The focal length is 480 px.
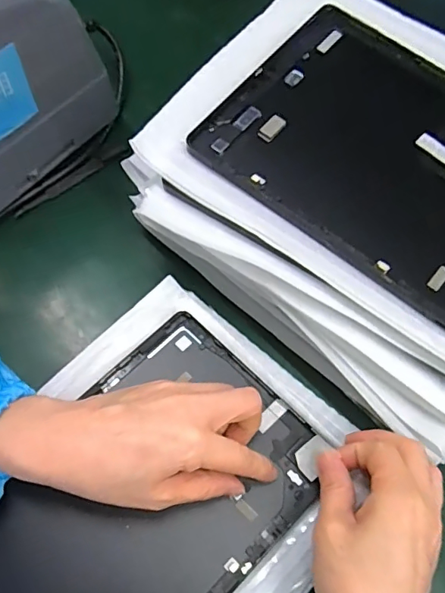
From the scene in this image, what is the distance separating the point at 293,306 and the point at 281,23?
20.4 cm

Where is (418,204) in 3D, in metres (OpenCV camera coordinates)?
(0.122, -0.052, 0.311)

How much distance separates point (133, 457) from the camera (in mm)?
244

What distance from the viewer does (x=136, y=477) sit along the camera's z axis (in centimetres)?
24.3

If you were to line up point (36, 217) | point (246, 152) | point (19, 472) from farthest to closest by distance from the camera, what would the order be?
point (36, 217) > point (246, 152) > point (19, 472)

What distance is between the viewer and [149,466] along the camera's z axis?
0.243 metres

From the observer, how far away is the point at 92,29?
17.82 inches

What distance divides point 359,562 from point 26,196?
353 mm

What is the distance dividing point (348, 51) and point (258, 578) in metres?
0.354

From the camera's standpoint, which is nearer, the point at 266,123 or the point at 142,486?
the point at 142,486

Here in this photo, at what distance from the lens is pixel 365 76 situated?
35.5 centimetres

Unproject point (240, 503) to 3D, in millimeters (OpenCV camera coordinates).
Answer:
(12, 134, 286)

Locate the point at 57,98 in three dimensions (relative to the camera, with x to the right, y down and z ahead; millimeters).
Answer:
(-118, -135, 375)

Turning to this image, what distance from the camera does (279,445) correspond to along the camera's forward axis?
1.006 feet

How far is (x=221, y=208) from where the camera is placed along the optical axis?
307mm

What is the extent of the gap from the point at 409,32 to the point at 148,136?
19.4cm

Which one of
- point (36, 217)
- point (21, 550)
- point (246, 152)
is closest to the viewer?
point (21, 550)

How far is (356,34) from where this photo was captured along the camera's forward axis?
14.47 inches

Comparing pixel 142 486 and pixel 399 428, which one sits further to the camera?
pixel 399 428

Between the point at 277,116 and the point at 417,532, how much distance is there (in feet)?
0.859

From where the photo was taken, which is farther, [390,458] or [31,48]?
[31,48]

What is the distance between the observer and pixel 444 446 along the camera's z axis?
27.5cm

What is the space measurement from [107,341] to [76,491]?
4.40 inches
